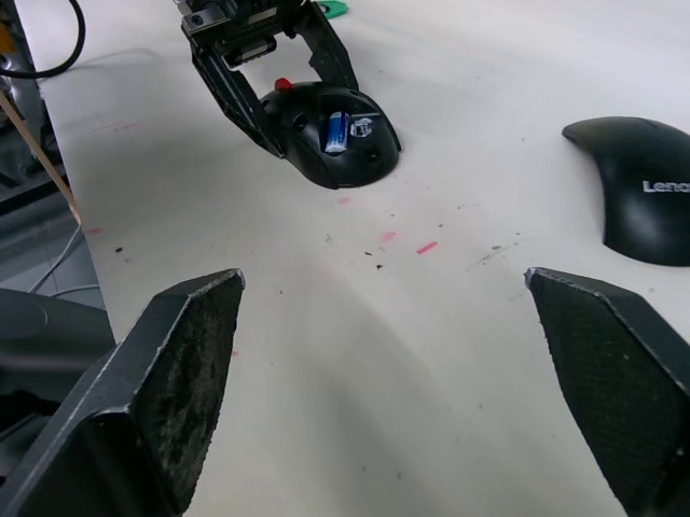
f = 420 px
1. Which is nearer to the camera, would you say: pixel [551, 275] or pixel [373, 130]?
pixel [551, 275]
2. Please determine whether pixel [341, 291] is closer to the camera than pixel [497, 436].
nope
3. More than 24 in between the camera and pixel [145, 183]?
nope
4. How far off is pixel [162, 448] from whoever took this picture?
approx. 2.4 in
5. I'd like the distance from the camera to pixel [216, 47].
approx. 9.5 in
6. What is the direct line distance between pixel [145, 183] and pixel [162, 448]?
approx. 8.7 in
